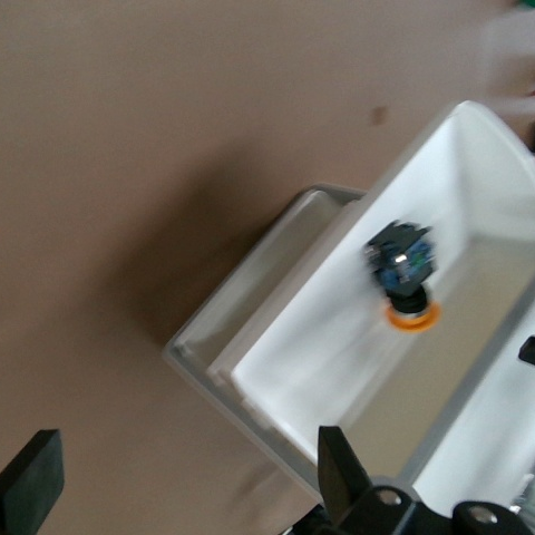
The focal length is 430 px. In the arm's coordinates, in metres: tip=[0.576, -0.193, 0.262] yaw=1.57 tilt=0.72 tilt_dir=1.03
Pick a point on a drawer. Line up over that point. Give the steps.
Drawer: pixel (483, 190)
Going straight down, the gripper lands at: (15, 244)
Error right in the picture ≈ 0.334 m
Error up in the picture ≈ 0.030 m
Picture right, in the arm's axes = (cos(yaw), sin(yaw)) = (cos(1.57), sin(1.57)) = (0.001, 1.000)
Picture up, in the arm's axes = (-sin(yaw), cos(yaw)) = (-1.000, 0.001)
Move = error right × picture right + error up × picture up = 0.334 × (0.001, 1.000) + 0.030 × (-1.000, 0.001) = (-0.030, 0.334) m
Goal = tip + move = (0.576, -0.193) + (-0.030, 0.334) = (0.546, 0.141) m
Length of the move = √((-0.030)² + 0.334²) = 0.335 m
Lined up already (within 0.02 m)? 0.335 ≥ 0.02, so no
